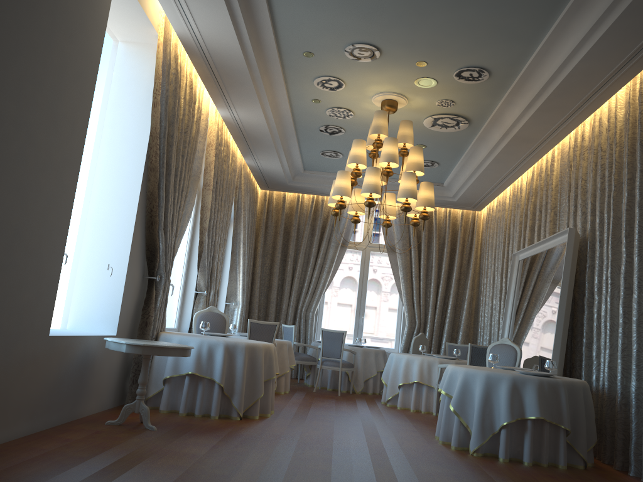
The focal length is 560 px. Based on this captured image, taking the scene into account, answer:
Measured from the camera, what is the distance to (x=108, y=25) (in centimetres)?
606

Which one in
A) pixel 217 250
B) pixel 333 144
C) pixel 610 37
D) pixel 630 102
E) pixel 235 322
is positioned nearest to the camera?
pixel 610 37

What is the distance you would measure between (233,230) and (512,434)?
6.77 metres

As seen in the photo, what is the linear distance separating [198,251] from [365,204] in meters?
3.09

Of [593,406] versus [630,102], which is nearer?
[593,406]

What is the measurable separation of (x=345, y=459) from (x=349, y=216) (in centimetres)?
833

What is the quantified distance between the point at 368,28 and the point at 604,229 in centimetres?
355

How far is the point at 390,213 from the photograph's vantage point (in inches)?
313

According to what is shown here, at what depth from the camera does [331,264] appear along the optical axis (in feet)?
40.0

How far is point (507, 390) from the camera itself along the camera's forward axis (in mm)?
5497

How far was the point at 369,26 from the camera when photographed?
6.00 m

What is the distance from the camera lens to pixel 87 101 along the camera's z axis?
15.5 feet

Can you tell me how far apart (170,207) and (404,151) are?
10.4ft

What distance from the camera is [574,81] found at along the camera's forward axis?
617 cm

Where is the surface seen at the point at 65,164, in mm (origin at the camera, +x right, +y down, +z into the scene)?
(-2052, -612, 4466)

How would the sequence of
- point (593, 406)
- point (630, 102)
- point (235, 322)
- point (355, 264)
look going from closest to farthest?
1. point (593, 406)
2. point (630, 102)
3. point (235, 322)
4. point (355, 264)

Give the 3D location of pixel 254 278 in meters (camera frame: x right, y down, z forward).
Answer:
(-1.47, 0.83, 12.22)

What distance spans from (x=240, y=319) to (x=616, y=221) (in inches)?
275

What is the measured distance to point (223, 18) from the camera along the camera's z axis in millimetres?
5668

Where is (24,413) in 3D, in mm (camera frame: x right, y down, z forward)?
(-2261, 1311, 4235)

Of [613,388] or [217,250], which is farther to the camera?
[217,250]

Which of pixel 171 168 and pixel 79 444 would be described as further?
pixel 171 168

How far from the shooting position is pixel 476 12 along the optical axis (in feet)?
18.1
